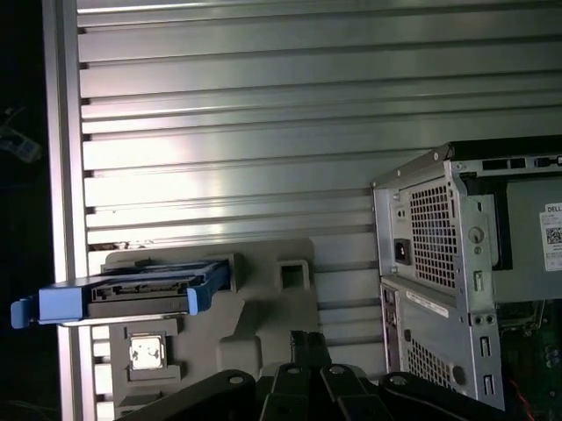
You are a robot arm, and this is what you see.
The spot at pixel (388, 48) lies at roughly 38.5 cm from the camera.
The grey holder at (262, 307) and the spot at pixel (50, 406) differ in depth, and the closer of them is the grey holder at (262, 307).
The nearer to the camera, of the spot at pixel (436, 199) and the spot at pixel (137, 305), is the spot at pixel (137, 305).
The difference in camera distance, the spot at pixel (131, 21) minus the spot at pixel (441, 358), is 14.1 cm.
Measured point to point, the grey holder at (262, 307) and the spot at pixel (224, 80) are 24.9 cm apart.
The distance from the camera to the spot at pixel (224, 80) is 38.0 cm.
The spot at pixel (131, 21) lies at a distance from the spot at pixel (137, 305) of about 32.7 cm.
